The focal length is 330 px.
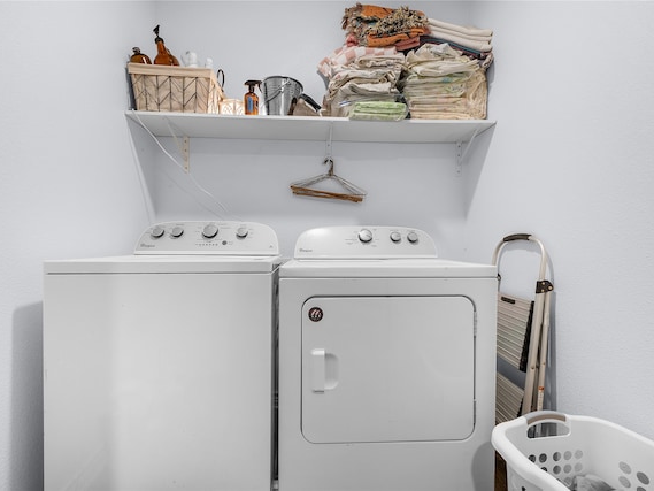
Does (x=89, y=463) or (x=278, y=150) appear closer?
(x=89, y=463)

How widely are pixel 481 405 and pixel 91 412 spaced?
1.17m

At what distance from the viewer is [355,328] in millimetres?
1024

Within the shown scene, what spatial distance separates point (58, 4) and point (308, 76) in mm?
1145

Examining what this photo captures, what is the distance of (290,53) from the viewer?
1903 mm

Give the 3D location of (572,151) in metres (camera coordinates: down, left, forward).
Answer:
(-0.32, -0.84, 1.15)

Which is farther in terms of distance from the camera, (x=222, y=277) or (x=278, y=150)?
(x=278, y=150)

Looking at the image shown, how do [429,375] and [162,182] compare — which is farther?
[162,182]

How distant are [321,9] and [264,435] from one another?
2119 mm

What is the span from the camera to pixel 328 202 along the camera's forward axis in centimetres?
196

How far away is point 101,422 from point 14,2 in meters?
1.24

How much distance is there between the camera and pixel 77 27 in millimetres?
1207

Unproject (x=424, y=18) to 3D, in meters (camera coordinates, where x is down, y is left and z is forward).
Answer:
(-1.14, -0.49, 1.68)

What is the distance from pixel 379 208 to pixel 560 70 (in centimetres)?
102

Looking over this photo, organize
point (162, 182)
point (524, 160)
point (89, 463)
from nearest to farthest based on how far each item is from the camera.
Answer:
point (89, 463), point (524, 160), point (162, 182)

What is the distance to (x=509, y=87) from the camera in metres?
1.54

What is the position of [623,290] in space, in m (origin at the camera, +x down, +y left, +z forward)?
(0.13, -0.85, 0.96)

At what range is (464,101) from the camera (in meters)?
1.69

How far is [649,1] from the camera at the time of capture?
0.89 m

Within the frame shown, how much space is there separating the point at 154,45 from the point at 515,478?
2.42 meters

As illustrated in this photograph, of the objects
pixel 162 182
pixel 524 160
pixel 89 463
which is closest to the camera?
pixel 89 463

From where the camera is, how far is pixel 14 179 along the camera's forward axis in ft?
3.14

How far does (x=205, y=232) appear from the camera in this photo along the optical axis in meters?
1.58
